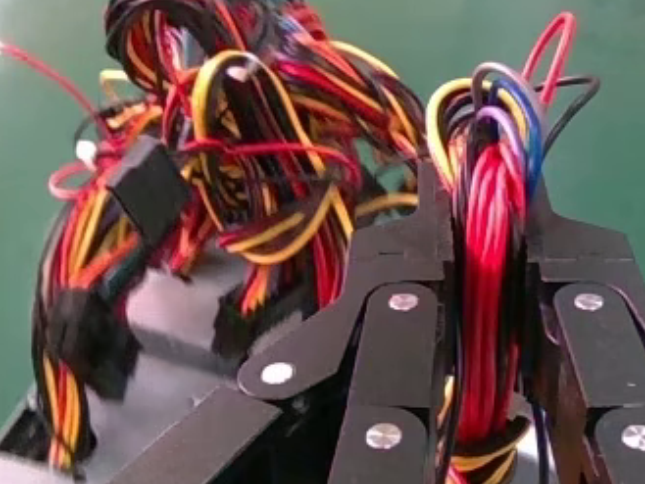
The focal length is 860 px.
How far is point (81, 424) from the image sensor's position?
28.8cm

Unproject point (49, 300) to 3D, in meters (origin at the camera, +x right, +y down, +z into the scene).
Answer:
(-0.083, 0.018, 0.277)

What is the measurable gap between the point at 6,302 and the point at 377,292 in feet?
5.169

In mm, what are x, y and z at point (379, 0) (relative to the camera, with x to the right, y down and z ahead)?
(195, -812, 2831)

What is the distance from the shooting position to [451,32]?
273.9 cm

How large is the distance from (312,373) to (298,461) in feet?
0.033

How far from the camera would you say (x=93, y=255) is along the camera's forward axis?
0.278 m

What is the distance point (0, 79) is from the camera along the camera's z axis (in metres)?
2.094

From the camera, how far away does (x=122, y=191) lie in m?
0.263

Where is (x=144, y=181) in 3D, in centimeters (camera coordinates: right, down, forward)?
(-5.3, -1.9, 26.5)

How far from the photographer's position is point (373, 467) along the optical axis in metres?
0.087

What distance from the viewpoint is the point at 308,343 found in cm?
10.9

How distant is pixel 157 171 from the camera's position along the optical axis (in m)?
0.267

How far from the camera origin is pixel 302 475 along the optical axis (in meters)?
0.101
